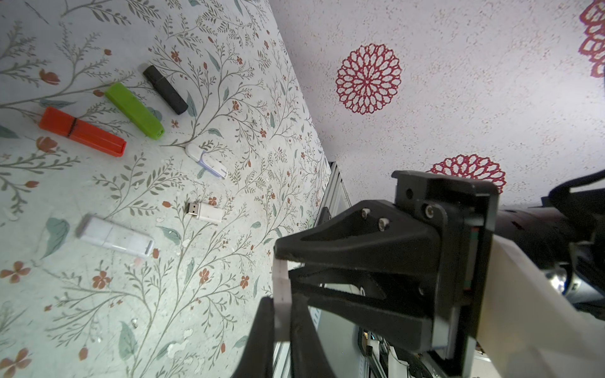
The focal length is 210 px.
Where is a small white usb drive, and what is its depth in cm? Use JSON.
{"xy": [202, 158], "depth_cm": 26.7}
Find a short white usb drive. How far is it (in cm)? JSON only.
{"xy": [204, 211], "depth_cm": 26.2}
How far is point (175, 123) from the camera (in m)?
0.250
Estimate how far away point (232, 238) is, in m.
0.294
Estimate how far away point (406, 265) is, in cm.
10.6
